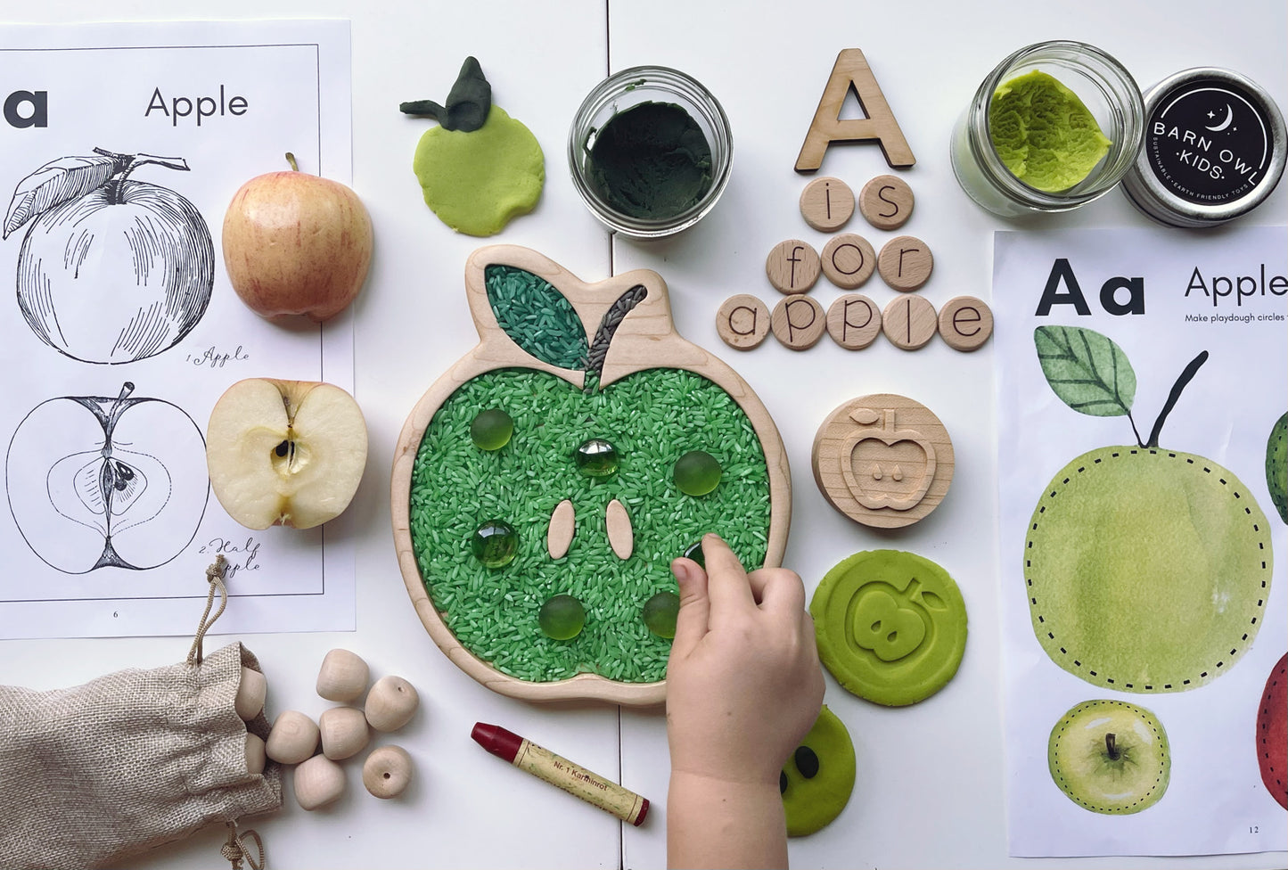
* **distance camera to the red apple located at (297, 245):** 45.9 cm
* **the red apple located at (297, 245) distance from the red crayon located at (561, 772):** 26.6 cm
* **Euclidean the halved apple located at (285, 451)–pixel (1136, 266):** 41.2 cm
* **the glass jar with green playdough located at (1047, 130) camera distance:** 48.6 cm
